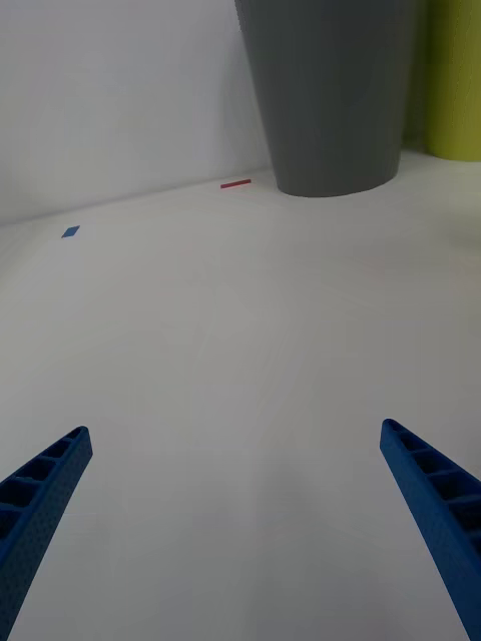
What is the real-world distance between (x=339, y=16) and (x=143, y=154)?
336 mm

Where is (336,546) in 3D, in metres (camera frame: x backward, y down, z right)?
(-0.157, 0.090, 0.039)

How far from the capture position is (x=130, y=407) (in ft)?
0.805

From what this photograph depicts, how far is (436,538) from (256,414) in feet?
0.434

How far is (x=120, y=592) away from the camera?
0.521 feet

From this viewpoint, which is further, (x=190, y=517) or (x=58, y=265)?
(x=58, y=265)

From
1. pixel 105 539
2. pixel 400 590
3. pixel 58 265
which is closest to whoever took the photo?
pixel 400 590

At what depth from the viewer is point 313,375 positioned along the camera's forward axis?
23.7cm

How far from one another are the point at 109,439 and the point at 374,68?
41.3 centimetres

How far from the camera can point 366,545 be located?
0.156 meters

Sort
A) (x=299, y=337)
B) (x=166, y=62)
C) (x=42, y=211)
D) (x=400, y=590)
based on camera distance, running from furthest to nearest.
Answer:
(x=42, y=211)
(x=166, y=62)
(x=299, y=337)
(x=400, y=590)

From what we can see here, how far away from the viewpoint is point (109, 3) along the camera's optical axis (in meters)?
0.490

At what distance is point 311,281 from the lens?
322 millimetres

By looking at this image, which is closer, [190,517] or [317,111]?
[190,517]

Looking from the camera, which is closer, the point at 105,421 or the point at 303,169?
the point at 105,421

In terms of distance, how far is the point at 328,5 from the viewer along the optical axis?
0.349 meters

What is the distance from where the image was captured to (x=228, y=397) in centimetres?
23.5

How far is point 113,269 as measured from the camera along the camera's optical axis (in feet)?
1.377

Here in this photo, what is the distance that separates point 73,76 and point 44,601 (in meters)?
0.601

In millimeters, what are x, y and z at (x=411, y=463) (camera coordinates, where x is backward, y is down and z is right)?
(-113, 41, 50)

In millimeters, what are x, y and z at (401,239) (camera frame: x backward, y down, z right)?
(-351, -74, 145)

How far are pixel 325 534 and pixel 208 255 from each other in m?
0.294

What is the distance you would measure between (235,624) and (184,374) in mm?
144
